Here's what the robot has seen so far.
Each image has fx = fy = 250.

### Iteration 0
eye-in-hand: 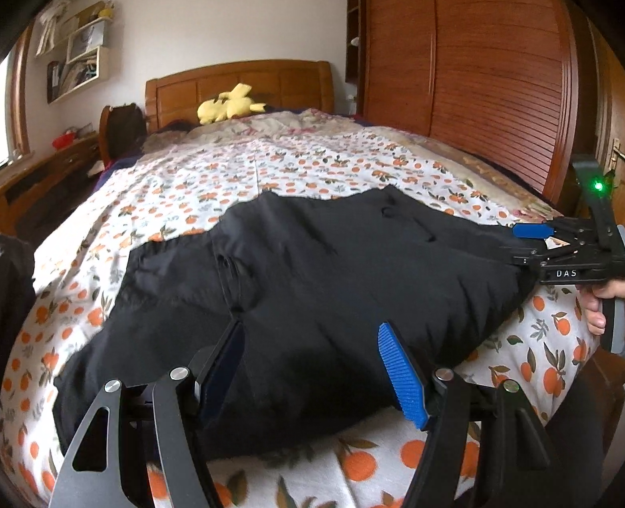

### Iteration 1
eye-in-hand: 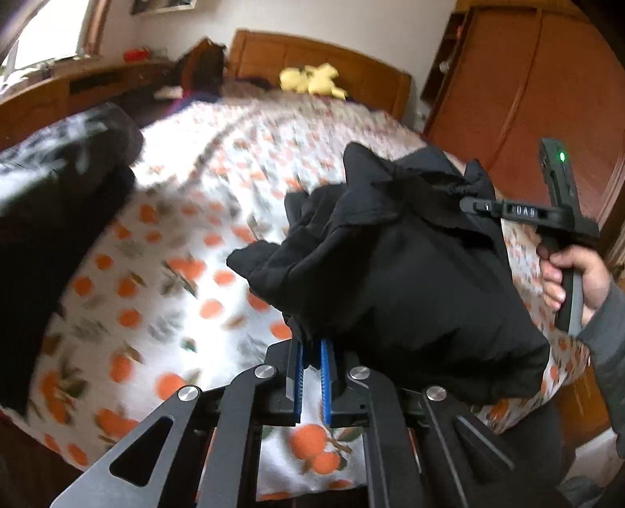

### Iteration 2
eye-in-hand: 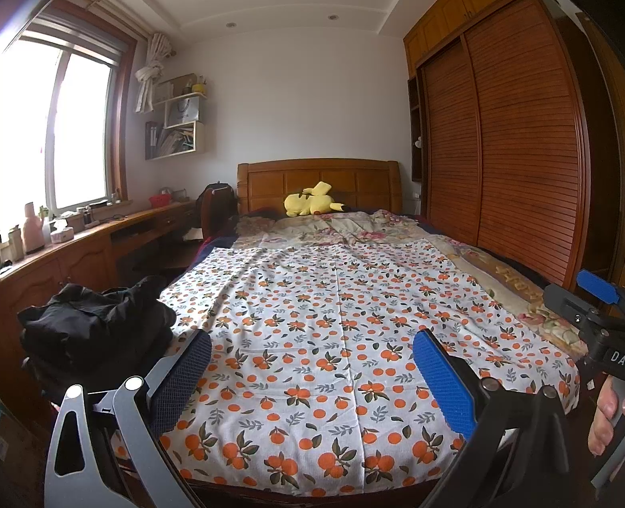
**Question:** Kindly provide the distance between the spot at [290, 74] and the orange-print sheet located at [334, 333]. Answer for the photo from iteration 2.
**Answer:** Straight-line distance, the spot at [290, 74] to the orange-print sheet located at [334, 333]: 2363mm.

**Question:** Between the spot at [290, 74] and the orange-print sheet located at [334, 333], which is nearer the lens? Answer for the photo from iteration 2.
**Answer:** Comparing how far the orange-print sheet located at [334, 333] and the spot at [290, 74] are from the camera, the nearer is the orange-print sheet located at [334, 333].

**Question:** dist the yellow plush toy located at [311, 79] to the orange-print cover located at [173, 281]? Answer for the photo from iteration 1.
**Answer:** The distance from the yellow plush toy located at [311, 79] to the orange-print cover located at [173, 281] is 1766mm.

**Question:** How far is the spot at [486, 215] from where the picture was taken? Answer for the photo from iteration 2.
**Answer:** The spot at [486, 215] is at a depth of 1065mm.

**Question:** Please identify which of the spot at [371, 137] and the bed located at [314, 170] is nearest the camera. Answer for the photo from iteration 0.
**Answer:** Depth-wise, of the spot at [371, 137] and the bed located at [314, 170], the nearer is the bed located at [314, 170].

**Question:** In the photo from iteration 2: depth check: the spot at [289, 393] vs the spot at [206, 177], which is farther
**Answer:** When the spot at [289, 393] and the spot at [206, 177] are compared by camera distance, the farther is the spot at [206, 177].

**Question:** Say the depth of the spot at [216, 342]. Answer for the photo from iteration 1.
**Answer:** The camera is separated from the spot at [216, 342] by 164mm.

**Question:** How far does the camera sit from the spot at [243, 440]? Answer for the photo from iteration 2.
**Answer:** The camera sees the spot at [243, 440] at a depth of 293mm.

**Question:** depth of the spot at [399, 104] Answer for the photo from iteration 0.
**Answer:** The z-distance from the camera to the spot at [399, 104] is 1191mm.

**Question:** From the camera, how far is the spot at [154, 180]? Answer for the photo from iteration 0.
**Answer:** From where the picture was taken, the spot at [154, 180] is about 588mm away.

